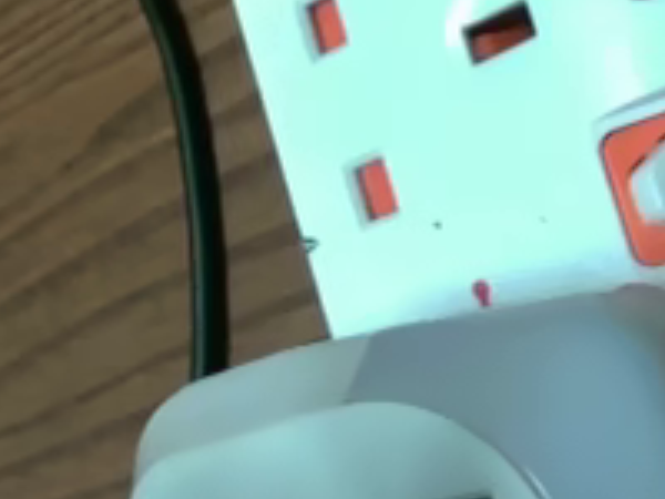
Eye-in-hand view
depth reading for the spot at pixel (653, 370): 9.0 cm
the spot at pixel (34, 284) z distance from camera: 21.2 cm
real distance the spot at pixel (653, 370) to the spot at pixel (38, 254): 14.7 cm
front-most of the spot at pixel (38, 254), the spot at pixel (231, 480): the spot at pixel (231, 480)
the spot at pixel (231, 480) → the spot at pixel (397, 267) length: 3.8 cm
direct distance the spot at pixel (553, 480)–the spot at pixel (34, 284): 14.6 cm
